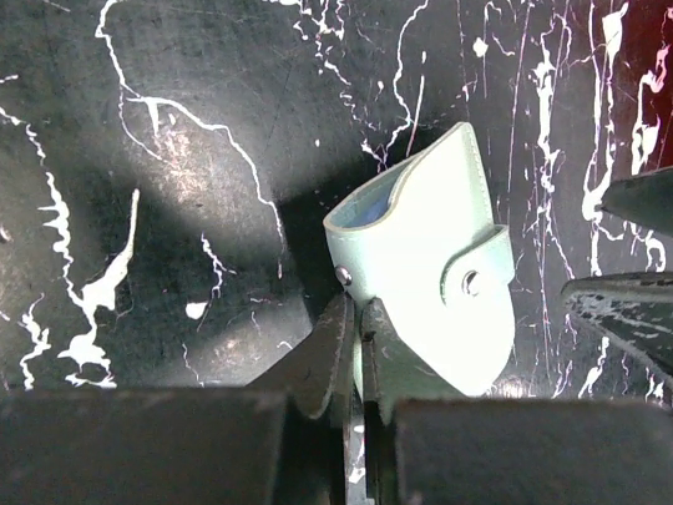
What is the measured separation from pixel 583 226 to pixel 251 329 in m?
0.167

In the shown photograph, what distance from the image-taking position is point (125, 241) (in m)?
0.136

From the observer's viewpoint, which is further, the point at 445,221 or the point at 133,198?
the point at 445,221

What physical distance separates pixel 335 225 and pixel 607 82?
0.160 meters

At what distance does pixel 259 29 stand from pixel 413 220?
7.1 centimetres

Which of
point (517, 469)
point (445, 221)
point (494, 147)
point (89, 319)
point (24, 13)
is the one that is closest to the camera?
point (517, 469)

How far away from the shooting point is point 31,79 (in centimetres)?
11.8

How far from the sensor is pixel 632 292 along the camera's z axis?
133mm

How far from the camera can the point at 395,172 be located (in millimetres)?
154

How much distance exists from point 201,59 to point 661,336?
0.152 metres

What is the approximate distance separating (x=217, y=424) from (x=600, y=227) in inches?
9.67

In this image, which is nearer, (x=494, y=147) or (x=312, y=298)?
(x=312, y=298)

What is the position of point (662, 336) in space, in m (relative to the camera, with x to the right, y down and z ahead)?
(0.094, 0.024, 0.134)

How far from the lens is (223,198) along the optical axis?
14.6 centimetres

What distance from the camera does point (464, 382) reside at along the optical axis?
0.177m

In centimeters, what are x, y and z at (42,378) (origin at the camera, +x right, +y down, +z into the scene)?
(-7.9, 3.4, 13.4)

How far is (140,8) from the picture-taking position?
0.409 ft

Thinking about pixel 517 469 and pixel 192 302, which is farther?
pixel 192 302

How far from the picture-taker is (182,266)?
0.145 metres

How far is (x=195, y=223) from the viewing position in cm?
14.3

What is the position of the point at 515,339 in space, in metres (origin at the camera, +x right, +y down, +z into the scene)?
(0.083, 0.041, 0.222)

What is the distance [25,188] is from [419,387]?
4.20 inches

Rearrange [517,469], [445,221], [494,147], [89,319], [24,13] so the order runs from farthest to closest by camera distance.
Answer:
[494,147]
[445,221]
[89,319]
[24,13]
[517,469]
